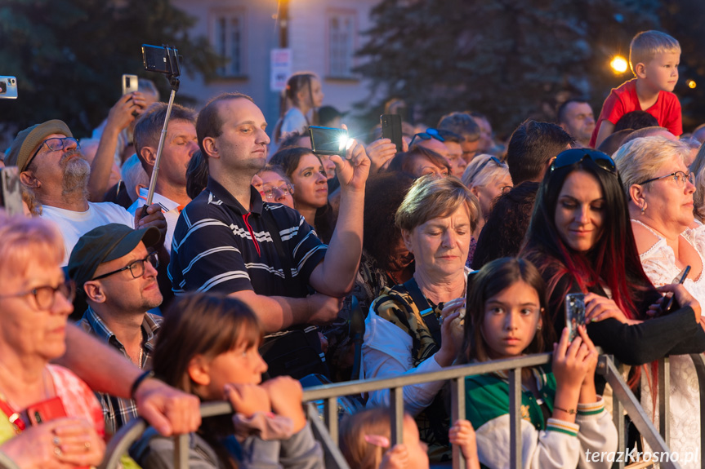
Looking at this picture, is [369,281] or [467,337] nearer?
[467,337]

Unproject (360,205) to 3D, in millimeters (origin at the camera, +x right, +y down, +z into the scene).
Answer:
(40, -139, 4035)

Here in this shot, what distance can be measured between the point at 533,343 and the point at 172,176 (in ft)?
9.21

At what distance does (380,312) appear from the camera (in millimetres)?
3598

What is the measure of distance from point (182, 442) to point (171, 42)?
63.9ft

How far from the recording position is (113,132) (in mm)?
5648

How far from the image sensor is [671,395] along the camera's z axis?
3.62m

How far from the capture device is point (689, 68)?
16.1 m

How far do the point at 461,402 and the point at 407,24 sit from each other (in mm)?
16955

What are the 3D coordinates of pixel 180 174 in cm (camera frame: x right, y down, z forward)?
(-106, -37, 516)

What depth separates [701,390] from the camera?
3.51m

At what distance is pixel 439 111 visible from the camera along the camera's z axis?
17.9m

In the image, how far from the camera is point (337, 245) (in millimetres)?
3963

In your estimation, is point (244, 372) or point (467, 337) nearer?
point (244, 372)

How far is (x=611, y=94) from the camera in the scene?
7.40 m

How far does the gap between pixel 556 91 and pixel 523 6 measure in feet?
6.36

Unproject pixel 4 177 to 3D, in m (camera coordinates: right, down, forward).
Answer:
(-1.04, -0.17, 2.50)

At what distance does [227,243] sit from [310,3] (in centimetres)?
2382

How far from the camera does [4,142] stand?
20375mm

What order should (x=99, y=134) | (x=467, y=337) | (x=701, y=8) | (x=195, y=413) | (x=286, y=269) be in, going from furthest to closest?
(x=701, y=8) → (x=99, y=134) → (x=286, y=269) → (x=467, y=337) → (x=195, y=413)

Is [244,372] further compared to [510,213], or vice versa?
[510,213]

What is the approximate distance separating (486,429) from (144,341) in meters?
1.54

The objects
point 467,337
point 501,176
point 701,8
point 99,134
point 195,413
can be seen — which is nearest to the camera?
point 195,413
